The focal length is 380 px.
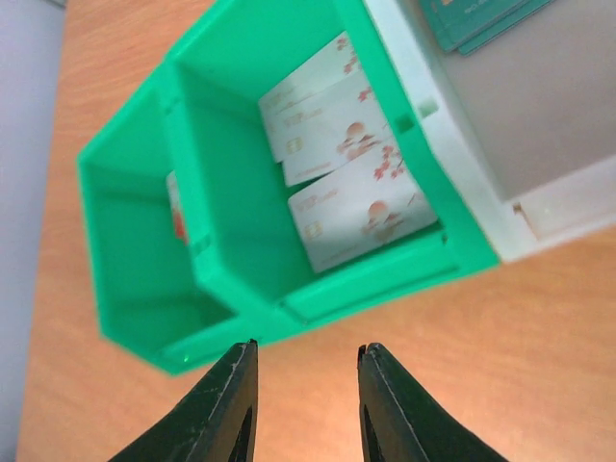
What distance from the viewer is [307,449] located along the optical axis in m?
0.243

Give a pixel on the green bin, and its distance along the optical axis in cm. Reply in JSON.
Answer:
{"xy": [366, 279], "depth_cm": 18.0}

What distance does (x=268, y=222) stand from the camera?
8.97 inches

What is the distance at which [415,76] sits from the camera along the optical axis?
13.5 cm

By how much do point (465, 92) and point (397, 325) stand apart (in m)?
0.133

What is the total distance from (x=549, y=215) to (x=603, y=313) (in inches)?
2.38

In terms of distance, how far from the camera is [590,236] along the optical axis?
0.544 feet

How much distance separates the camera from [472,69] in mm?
200

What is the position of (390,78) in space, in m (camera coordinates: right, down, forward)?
(0.032, -0.056, 0.142)

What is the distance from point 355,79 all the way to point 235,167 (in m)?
0.090

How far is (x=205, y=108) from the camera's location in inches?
8.91

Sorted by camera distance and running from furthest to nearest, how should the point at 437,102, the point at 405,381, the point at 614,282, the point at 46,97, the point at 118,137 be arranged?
the point at 46,97 → the point at 118,137 → the point at 614,282 → the point at 437,102 → the point at 405,381

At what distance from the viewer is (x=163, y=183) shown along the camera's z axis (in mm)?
332

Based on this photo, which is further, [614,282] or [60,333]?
[60,333]

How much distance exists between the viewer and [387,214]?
0.220 metres

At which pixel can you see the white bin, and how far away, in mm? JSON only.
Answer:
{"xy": [539, 144], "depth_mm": 179}

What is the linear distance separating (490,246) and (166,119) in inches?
7.34

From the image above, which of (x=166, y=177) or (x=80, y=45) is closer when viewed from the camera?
(x=166, y=177)

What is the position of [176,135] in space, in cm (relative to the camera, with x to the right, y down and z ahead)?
(-7.3, -5.3, 21.5)
